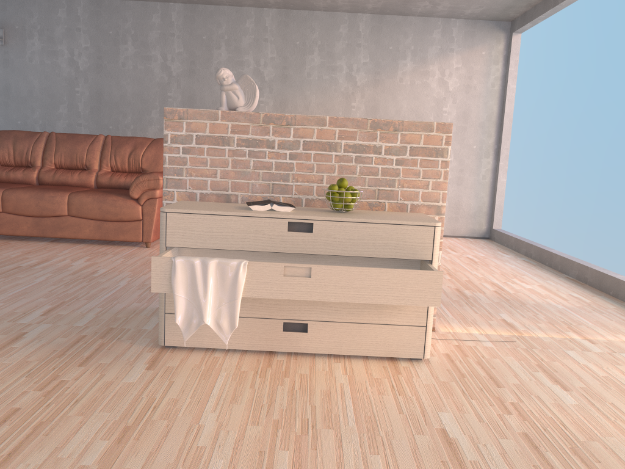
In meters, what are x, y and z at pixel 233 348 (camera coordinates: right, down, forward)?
(-0.34, 0.49, 2.33)

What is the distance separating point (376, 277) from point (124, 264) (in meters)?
2.52

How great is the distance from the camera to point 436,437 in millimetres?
1711

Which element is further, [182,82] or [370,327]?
[182,82]

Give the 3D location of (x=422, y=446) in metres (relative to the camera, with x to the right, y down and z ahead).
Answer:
(0.34, 0.65, 1.65)

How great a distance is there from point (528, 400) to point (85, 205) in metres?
3.85

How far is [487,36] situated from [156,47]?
147 inches

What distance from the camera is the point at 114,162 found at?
17.3ft

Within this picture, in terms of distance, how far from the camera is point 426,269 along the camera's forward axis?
228 cm

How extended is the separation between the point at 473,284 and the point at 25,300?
2.91 metres

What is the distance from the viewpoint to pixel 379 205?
270 cm

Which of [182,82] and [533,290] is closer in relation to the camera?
[533,290]

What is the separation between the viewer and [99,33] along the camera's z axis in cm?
609

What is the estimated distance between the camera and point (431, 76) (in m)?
6.16

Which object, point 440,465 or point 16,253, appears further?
point 16,253

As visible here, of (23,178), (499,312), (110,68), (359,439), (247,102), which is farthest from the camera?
(110,68)

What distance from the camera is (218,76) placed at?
2.67 metres

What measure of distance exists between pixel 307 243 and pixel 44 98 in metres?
5.21

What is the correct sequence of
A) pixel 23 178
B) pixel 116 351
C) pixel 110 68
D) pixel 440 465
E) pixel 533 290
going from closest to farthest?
pixel 440 465 < pixel 116 351 < pixel 533 290 < pixel 23 178 < pixel 110 68

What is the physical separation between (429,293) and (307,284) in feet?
1.54

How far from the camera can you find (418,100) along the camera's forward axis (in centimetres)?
619

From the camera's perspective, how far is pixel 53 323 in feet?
8.53

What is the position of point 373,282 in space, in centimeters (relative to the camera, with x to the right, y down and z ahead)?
(24, 18, 207)
